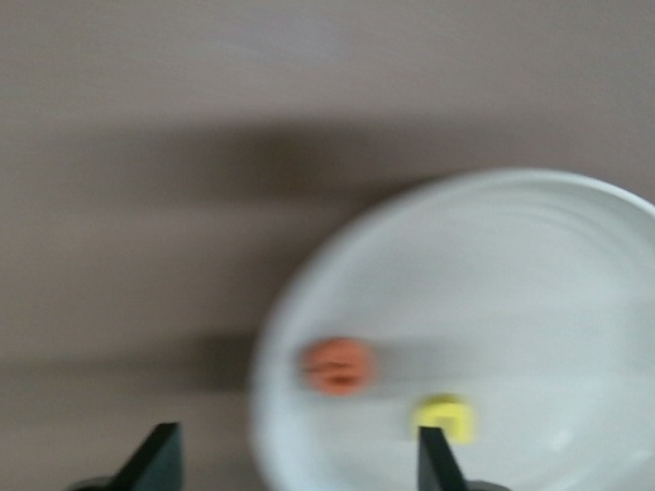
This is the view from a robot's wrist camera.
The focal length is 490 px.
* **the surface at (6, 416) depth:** 0.223 metres
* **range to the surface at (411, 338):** 0.213 metres
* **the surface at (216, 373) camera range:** 0.220 metres
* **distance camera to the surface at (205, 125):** 0.191 metres
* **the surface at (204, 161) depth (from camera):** 0.195 metres
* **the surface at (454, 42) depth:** 0.186 metres
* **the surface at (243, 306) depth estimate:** 0.211 metres
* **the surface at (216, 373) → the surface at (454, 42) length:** 0.170 metres
